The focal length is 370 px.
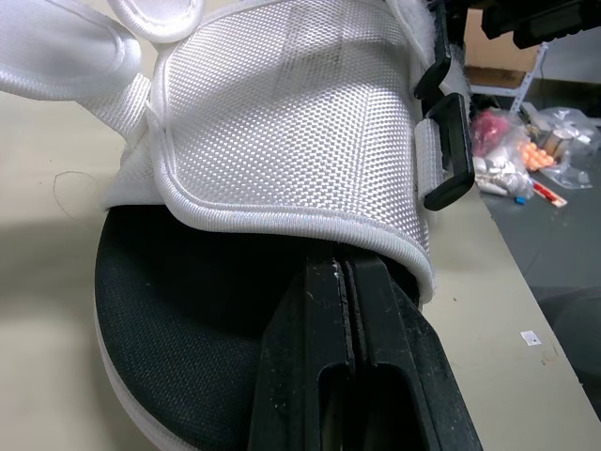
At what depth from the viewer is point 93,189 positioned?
16.4cm

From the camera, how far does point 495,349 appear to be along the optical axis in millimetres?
118

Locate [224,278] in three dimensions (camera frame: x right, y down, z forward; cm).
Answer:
(-2.2, 1.5, 10.6)

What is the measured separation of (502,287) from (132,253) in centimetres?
12.8

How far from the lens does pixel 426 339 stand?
6.2 centimetres

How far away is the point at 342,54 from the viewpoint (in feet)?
0.348

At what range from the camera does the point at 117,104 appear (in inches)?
4.39

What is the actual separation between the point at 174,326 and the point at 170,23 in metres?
0.094

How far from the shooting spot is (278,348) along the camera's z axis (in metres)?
0.061

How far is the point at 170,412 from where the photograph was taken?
8.0cm

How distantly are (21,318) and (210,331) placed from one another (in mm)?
69

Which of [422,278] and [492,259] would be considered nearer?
[422,278]

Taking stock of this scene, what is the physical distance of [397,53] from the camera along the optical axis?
0.368ft

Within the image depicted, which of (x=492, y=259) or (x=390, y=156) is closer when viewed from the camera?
(x=390, y=156)

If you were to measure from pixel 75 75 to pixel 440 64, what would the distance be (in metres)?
0.100

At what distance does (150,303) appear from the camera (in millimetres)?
99

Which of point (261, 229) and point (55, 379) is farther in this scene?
point (55, 379)

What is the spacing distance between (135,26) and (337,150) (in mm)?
79

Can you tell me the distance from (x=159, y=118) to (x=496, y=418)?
127 millimetres

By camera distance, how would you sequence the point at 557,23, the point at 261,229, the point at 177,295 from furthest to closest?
1. the point at 557,23
2. the point at 177,295
3. the point at 261,229

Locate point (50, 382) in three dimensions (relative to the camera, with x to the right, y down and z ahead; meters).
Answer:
(-0.071, 0.045, 0.103)

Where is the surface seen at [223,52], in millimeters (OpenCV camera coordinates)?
(-24, -52, 111)

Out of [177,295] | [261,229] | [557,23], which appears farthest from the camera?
[557,23]
